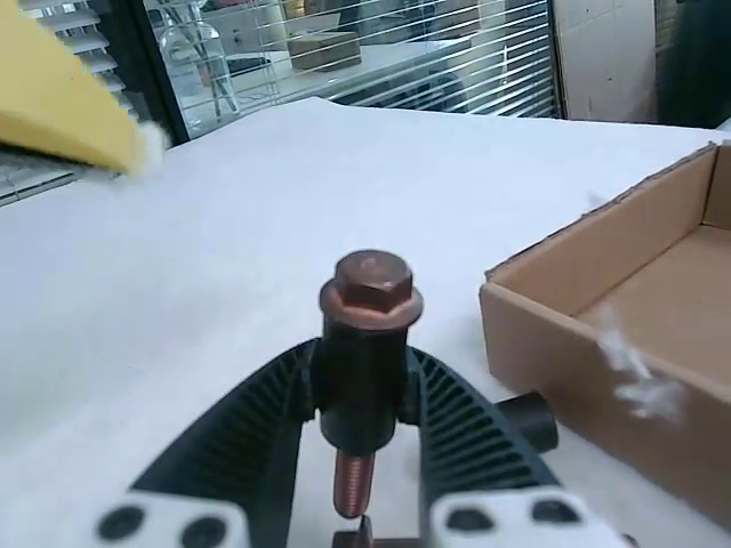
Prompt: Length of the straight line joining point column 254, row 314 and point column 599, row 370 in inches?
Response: 6.5 inches

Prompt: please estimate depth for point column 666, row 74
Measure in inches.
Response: 54.7 inches

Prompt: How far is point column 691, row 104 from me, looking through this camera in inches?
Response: 58.1 inches

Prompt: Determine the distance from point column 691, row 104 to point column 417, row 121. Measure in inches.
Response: 52.8 inches

